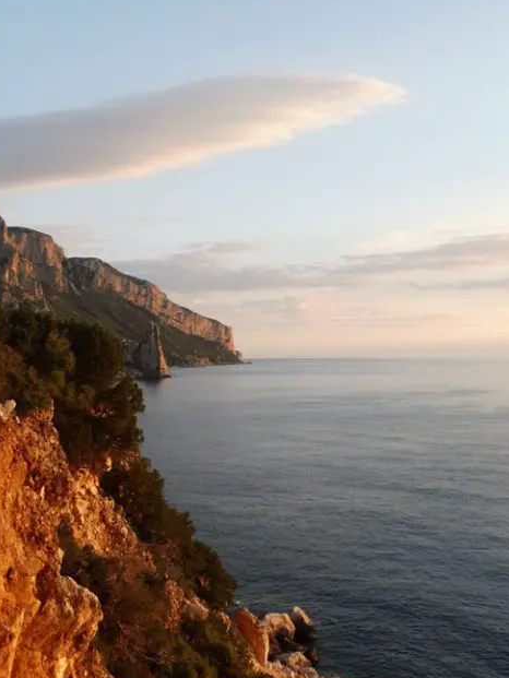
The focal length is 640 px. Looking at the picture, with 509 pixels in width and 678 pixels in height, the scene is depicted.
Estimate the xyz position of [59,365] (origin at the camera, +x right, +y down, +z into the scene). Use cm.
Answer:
(-760, 106, 2429)

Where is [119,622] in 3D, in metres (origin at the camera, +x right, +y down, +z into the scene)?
(-4.02, 8.50, 18.01)

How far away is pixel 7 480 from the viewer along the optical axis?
16279 millimetres

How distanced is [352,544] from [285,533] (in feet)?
18.3

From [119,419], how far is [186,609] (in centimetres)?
775

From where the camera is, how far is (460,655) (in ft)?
111

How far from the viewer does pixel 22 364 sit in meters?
21.3

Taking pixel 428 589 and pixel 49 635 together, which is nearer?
pixel 49 635

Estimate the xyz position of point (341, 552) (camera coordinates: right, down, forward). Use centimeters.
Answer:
(653, 1627, 4747)

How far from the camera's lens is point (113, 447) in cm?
2490

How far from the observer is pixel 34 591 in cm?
1471

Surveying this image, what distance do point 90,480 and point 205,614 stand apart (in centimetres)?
690

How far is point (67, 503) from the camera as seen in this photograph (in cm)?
1941

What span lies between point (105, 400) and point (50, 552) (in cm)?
1034

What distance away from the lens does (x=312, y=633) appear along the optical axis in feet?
118

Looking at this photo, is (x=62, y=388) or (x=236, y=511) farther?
(x=236, y=511)

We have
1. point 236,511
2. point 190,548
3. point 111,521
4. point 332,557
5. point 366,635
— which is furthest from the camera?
point 236,511

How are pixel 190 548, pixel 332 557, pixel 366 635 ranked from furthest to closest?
pixel 332 557, pixel 366 635, pixel 190 548

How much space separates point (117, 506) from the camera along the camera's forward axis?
24.5 meters

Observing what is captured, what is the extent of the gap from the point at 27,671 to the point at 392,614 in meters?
29.2

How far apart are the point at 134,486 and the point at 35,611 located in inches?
449

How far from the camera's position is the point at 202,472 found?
71.9m

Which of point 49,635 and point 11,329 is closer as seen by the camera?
point 49,635
